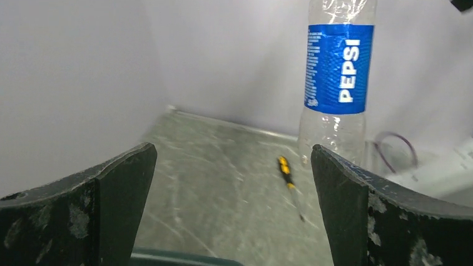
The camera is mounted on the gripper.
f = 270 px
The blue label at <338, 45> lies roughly 14 cm from the fingertips.
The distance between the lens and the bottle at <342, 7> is 23 cm.
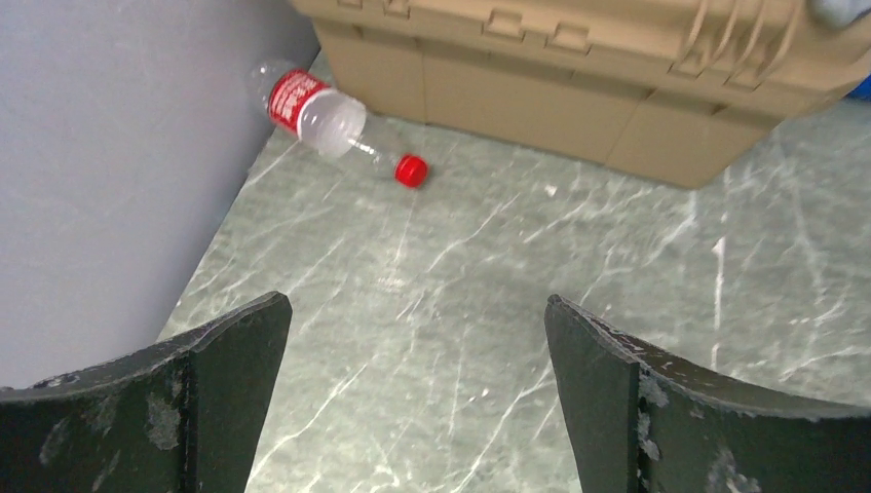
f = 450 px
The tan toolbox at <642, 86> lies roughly 31 cm from the fingertips.
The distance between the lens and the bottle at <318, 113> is 46 cm.
